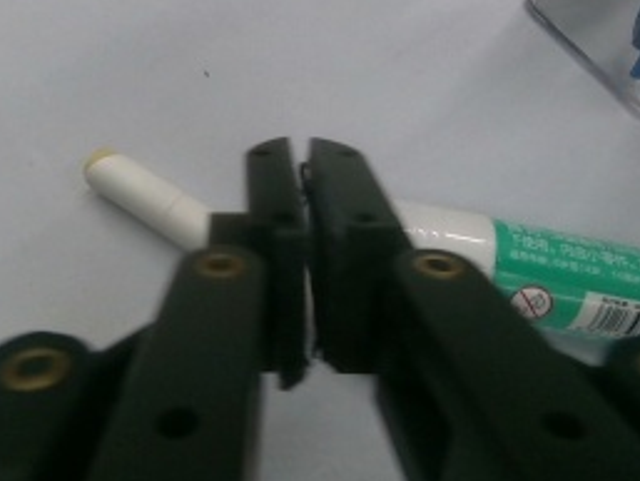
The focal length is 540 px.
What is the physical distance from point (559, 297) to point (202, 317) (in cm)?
9.5

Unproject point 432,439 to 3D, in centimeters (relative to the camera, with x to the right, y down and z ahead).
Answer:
(1.4, 2.6, 7.2)

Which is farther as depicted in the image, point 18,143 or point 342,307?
point 18,143

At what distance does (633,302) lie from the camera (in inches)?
5.20

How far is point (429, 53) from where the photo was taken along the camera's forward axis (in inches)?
7.05

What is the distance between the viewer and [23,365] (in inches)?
2.35

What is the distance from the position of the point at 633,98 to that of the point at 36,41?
19.1 centimetres

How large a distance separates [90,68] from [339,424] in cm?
13.0

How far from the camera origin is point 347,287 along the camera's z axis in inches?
3.34

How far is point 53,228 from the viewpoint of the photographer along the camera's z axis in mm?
145

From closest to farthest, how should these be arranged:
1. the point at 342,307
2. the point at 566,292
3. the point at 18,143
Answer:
the point at 342,307 < the point at 566,292 < the point at 18,143

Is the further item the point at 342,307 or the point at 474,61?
the point at 474,61

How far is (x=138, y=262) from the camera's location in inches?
5.70

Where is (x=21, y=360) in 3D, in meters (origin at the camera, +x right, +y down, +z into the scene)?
(-0.035, 0.014, 0.060)

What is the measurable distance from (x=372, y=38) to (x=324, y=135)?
0.040m

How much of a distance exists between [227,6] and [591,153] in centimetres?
12.4

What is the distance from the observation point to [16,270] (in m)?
0.140

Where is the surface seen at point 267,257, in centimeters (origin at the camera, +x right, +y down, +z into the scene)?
(-0.8, 0.3, 8.3)

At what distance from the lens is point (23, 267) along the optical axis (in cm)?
14.0

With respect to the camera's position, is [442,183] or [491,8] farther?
[491,8]

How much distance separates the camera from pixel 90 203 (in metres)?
0.149

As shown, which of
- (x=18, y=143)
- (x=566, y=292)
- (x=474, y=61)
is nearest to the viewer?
(x=566, y=292)
